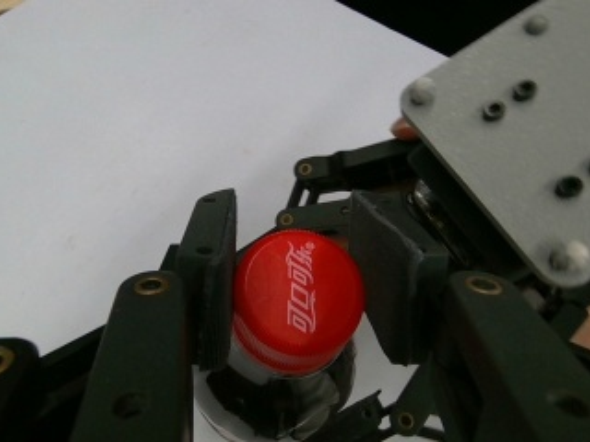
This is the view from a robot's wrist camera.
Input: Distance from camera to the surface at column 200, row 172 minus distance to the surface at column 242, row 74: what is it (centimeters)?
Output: -5.8 cm
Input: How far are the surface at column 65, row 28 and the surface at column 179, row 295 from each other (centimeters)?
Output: 39.6 cm
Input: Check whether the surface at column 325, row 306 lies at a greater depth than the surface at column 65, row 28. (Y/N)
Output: N
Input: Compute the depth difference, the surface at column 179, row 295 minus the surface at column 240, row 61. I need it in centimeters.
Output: -31.3 cm
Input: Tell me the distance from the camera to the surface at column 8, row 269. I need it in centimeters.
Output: 25.2 cm
